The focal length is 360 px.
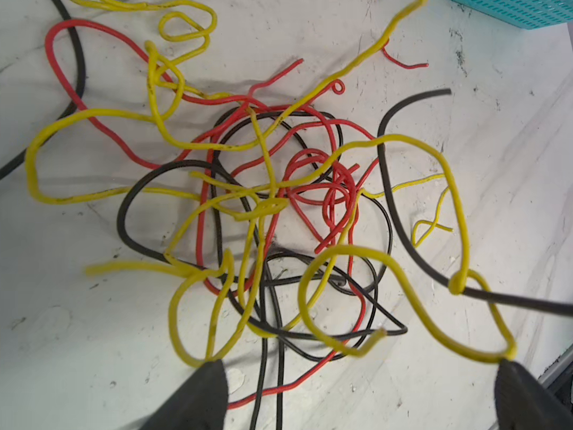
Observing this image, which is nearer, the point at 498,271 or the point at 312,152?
the point at 312,152

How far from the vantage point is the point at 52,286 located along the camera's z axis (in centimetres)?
18.0

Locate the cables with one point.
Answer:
(272, 197)

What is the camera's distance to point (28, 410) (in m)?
0.174

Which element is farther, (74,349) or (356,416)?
(356,416)

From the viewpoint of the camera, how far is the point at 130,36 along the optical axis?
0.658 feet

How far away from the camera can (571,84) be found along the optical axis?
18.75 inches

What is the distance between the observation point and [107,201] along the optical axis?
7.52 inches

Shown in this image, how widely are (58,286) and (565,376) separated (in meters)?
0.469

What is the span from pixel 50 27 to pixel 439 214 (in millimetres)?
277

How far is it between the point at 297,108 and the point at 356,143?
50 millimetres

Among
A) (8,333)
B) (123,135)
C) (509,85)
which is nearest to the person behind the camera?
(8,333)

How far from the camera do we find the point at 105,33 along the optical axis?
0.196 meters

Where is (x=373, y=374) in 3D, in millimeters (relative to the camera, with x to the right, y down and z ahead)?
(61, 102, 250)

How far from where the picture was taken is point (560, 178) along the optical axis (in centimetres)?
42.2

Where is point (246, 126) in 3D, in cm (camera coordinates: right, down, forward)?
(-2.2, -5.1, 22.4)

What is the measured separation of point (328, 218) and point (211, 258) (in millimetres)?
76

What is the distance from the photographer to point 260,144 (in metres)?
0.209
